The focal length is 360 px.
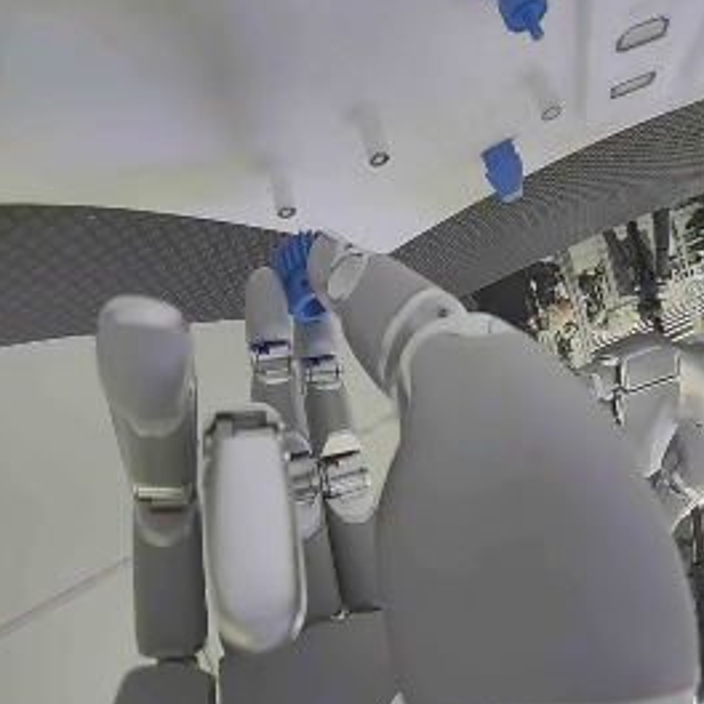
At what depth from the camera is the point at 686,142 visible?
0.22m

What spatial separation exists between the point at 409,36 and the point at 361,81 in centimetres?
2.2

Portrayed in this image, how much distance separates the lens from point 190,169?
13.1cm

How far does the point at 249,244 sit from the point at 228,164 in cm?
7.6

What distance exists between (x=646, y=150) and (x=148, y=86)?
351 millimetres

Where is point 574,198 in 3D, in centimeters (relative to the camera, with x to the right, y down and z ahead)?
(22.4, -13.3, 31.5)

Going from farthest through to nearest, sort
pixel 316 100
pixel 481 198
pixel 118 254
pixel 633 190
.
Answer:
pixel 633 190 > pixel 481 198 > pixel 118 254 > pixel 316 100

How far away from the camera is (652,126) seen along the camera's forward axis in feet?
0.63

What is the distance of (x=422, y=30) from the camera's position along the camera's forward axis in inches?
4.08

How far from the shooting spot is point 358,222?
0.24 metres

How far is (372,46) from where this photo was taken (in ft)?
0.35

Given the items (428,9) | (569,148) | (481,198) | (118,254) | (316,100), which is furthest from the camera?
(481,198)

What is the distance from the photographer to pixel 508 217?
321 mm

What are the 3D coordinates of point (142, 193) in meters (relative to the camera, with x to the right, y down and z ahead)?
(-0.086, -0.052, 0.131)

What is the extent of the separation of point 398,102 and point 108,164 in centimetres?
11.2

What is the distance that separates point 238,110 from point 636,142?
0.949 ft

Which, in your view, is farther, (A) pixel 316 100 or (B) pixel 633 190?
(B) pixel 633 190

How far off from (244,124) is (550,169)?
22.9 cm

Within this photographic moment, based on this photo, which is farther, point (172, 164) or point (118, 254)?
point (118, 254)

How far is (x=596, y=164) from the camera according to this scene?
0.24m

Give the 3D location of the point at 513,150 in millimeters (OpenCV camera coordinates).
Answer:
(89, -95, 183)

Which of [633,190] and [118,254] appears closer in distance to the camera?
[118,254]

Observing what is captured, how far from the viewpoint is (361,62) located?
0.11 m
